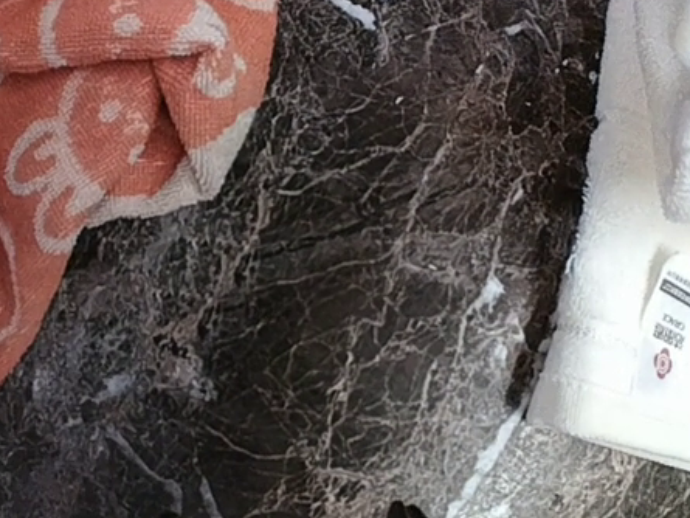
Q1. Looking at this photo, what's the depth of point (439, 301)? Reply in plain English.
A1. Point (439, 301) sits about 6 inches away.

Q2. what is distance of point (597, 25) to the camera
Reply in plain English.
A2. 7 inches.

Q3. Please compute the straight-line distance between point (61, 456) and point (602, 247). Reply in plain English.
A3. Straight line: 7 inches.

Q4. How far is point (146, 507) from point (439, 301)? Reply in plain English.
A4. Roughly 4 inches in a straight line.

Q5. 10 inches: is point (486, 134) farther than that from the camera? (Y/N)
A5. N.

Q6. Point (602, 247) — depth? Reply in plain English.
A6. Approximately 6 inches.

